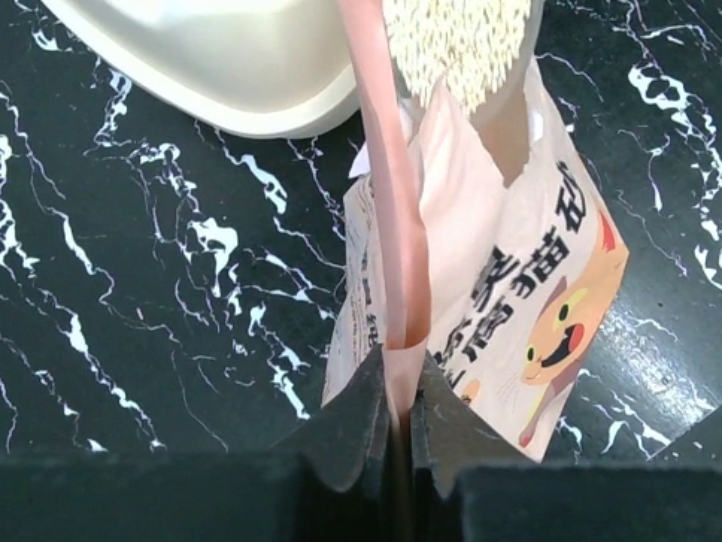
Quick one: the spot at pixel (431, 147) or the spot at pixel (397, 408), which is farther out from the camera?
the spot at pixel (431, 147)
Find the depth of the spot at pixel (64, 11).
363 millimetres
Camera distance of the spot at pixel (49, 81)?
471 millimetres
